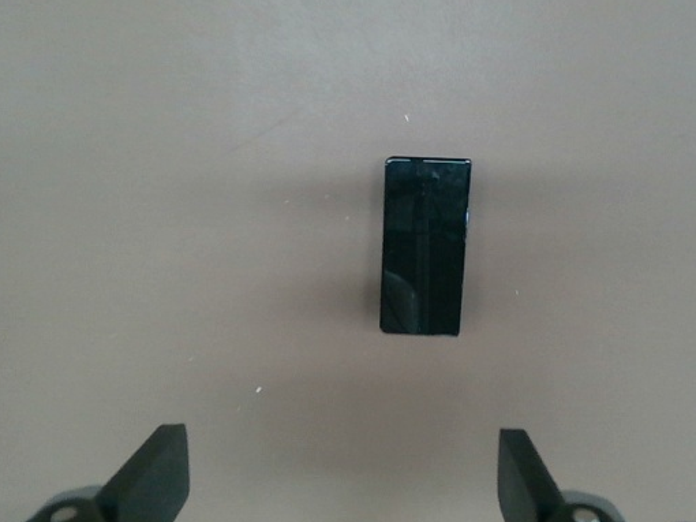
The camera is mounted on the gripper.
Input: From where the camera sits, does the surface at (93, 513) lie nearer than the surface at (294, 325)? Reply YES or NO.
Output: YES
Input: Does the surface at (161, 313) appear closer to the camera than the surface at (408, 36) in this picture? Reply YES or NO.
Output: NO
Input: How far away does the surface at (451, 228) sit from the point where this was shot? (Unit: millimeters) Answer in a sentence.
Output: Measured from the camera, the surface at (451, 228) is 440 millimeters away.
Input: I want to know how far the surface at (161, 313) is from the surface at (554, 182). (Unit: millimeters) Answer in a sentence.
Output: From the surface at (161, 313) to the surface at (554, 182) it is 367 millimeters.
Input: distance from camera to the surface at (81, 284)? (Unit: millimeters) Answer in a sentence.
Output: From the lens, the surface at (81, 284) is about 490 millimeters away.
